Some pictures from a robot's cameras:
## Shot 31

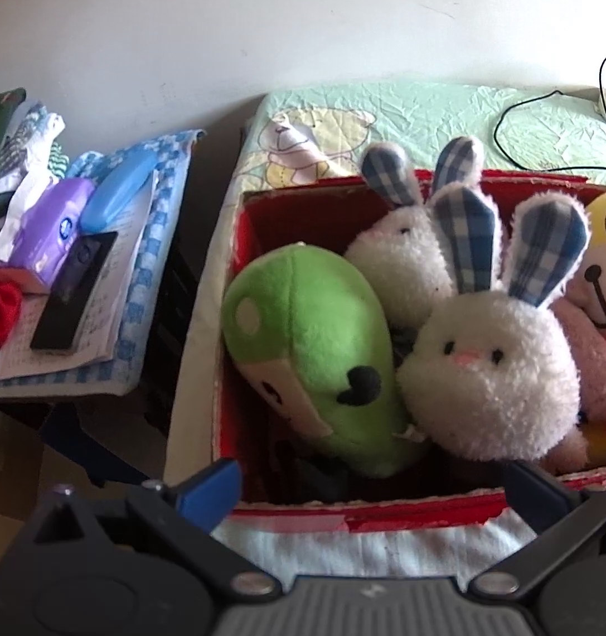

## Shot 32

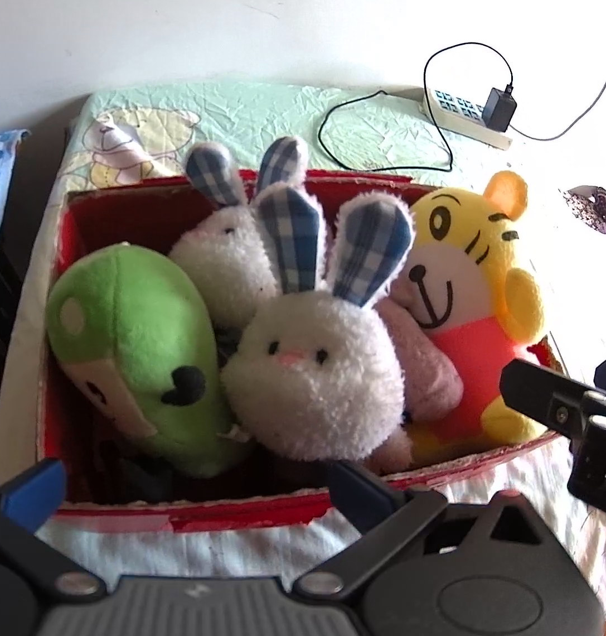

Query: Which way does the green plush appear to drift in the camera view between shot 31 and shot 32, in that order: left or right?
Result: left
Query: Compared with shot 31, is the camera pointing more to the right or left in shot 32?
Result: right
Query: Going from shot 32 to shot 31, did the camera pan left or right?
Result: left
